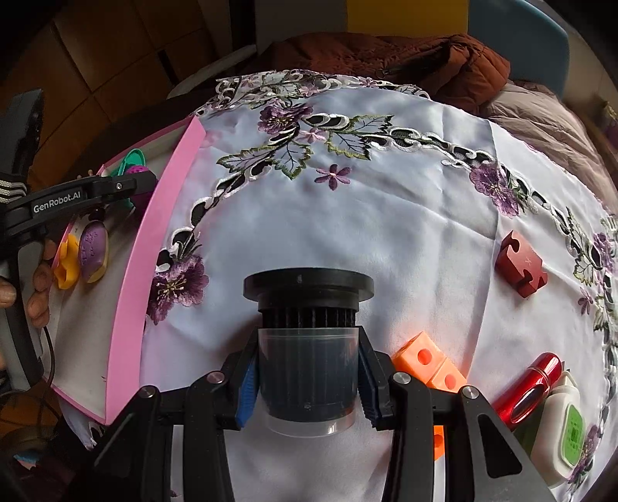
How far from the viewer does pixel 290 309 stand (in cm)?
8.8

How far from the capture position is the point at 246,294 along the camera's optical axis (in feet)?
0.323

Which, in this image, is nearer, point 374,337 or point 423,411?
point 423,411

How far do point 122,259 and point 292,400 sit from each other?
0.635 feet

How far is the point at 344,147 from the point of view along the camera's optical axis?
0.184m

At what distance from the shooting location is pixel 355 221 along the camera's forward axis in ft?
0.501

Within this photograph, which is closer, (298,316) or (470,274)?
(298,316)

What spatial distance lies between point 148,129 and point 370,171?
418mm

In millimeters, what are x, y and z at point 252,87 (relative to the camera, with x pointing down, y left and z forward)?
(-259, 78, 258)

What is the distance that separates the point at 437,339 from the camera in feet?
0.383

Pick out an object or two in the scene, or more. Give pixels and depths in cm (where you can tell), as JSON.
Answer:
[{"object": "clear cup", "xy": [309, 348]}, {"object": "red tube", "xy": [528, 390]}, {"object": "embroidered cloth", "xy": [386, 216], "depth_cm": 15.2}, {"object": "dark red block", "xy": [522, 264]}]

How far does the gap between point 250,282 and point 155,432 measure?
67 millimetres

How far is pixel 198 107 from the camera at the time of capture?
0.292m

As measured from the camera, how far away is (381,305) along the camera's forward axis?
129mm

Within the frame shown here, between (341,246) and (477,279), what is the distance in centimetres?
9.5

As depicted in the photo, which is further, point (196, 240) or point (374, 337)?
point (196, 240)

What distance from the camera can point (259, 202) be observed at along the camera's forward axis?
0.166m

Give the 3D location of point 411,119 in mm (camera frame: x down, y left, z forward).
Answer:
(-162, -112, 199)
